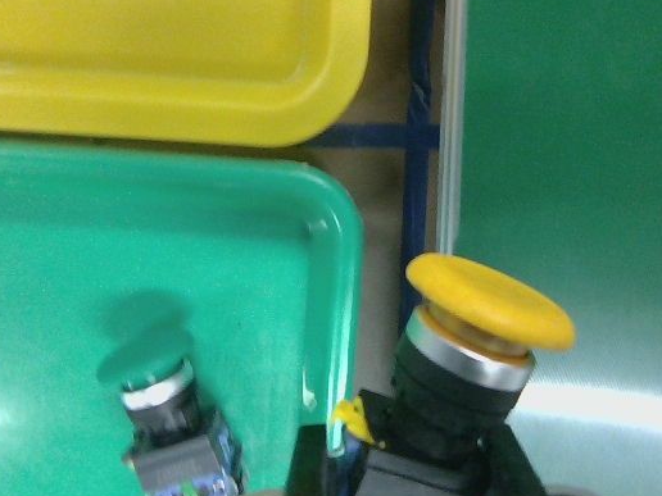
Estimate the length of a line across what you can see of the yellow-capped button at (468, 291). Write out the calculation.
Physical size ≈ 4.0 cm
Edges: (408, 265), (573, 338)
Apparent size = √((573 − 408)² + (338 − 265)²) = 180 px
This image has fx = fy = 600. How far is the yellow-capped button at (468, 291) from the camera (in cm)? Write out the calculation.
Depth = focal length × physical size ÷ apparent size = 600 × 4.0 ÷ 180 = 13.3 cm
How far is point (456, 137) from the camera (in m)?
0.181
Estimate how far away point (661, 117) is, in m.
0.185
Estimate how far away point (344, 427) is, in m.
0.147
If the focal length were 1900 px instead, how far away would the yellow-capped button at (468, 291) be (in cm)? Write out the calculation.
Depth = focal length × physical size ÷ apparent size = 1900 × 4.0 ÷ 180 = 42.2 cm
